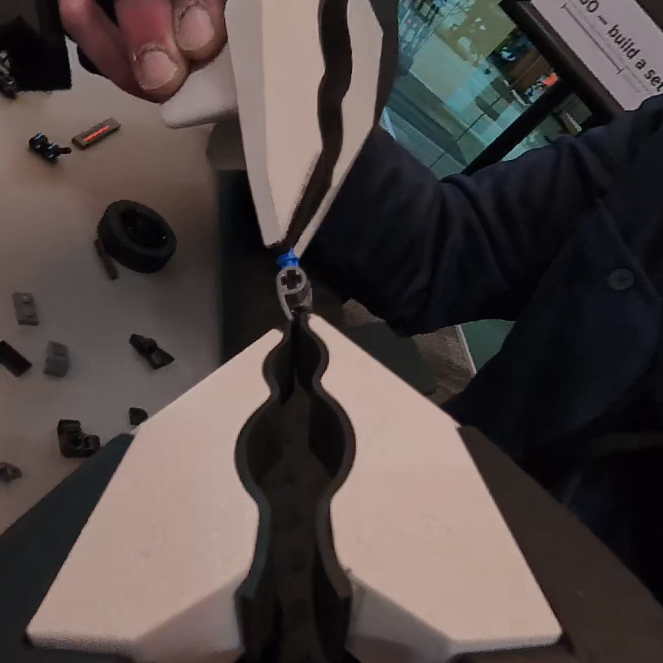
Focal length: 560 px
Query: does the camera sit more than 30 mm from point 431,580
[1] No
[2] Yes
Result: 2
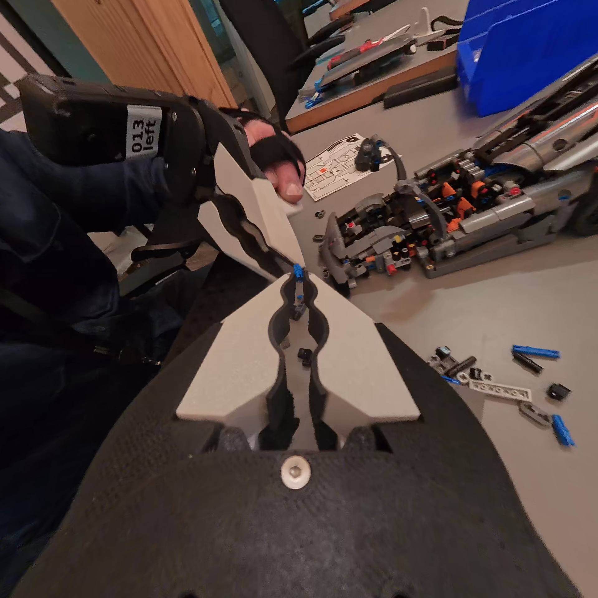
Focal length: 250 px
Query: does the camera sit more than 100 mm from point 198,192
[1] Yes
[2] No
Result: 1
